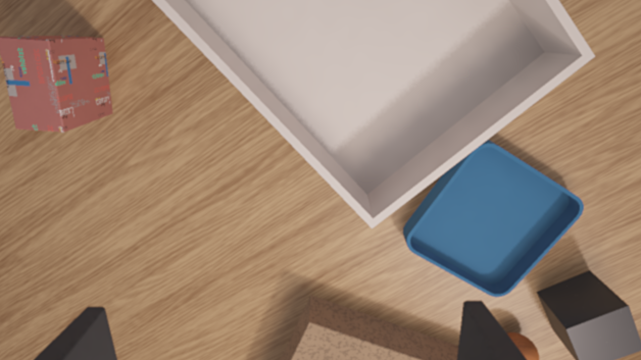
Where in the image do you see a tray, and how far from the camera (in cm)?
(491,219), 38.0 cm

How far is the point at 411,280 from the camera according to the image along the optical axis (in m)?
0.409

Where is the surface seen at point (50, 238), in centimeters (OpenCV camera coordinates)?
(-27.0, 5.8, 39.8)

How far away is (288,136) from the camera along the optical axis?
0.302 meters

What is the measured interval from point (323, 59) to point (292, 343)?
285 mm

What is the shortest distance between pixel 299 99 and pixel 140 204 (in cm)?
18.6

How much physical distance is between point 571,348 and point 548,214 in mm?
130

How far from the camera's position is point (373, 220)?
0.326 metres

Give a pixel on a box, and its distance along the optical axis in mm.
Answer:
(55, 81), 274 mm

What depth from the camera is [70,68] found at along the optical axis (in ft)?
0.951

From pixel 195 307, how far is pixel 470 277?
285 mm

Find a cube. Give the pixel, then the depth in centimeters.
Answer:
(590, 319), 35.6 centimeters

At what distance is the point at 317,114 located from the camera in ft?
1.141

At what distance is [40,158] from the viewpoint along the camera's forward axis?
14.53 inches

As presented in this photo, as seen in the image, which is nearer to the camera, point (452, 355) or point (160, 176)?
point (160, 176)

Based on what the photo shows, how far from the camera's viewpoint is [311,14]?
320 millimetres

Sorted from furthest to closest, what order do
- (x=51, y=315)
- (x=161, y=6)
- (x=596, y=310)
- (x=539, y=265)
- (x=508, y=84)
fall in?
1. (x=51, y=315)
2. (x=539, y=265)
3. (x=596, y=310)
4. (x=508, y=84)
5. (x=161, y=6)

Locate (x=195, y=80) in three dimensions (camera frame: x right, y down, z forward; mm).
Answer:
(-107, -86, 342)

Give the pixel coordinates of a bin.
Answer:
[385, 78]

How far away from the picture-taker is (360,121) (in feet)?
1.146

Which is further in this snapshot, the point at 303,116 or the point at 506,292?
the point at 506,292
